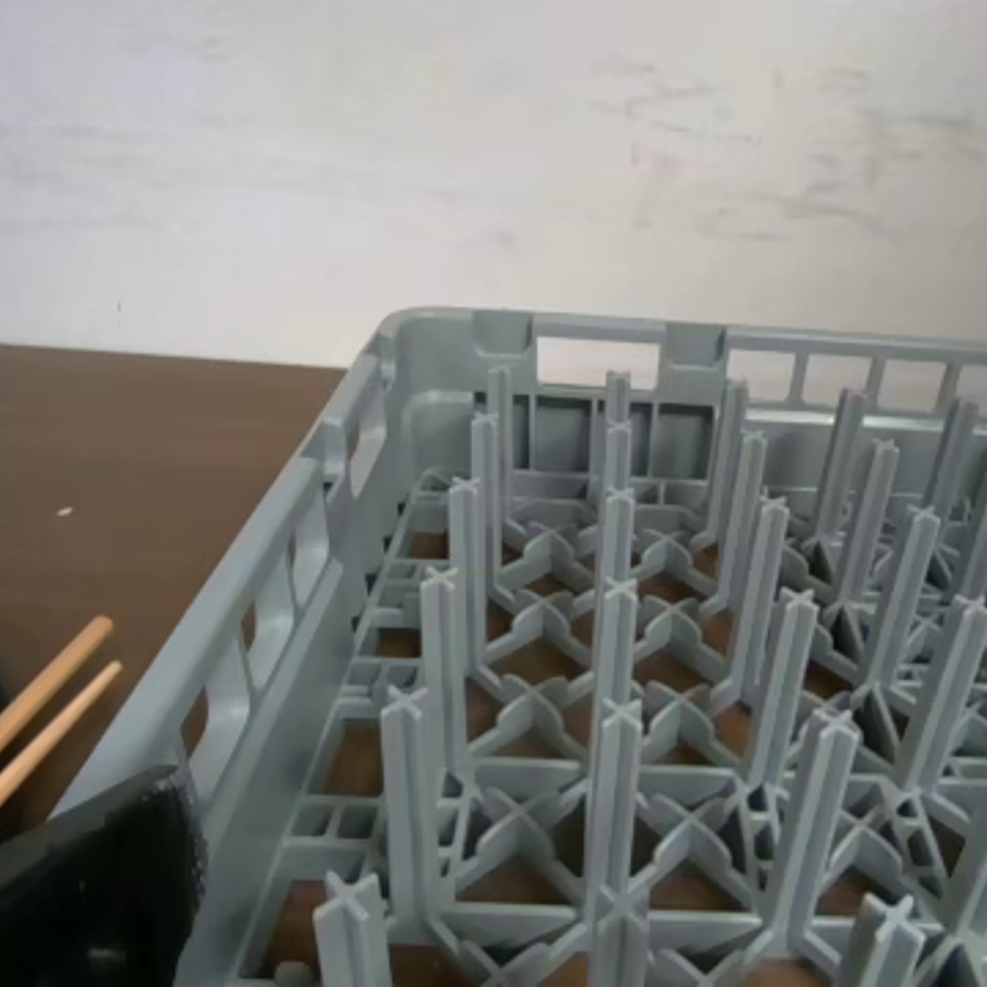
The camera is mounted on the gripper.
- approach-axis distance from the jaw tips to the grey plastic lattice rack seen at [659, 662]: 22.9cm
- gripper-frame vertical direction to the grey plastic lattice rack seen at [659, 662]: down
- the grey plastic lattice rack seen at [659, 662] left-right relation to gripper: right
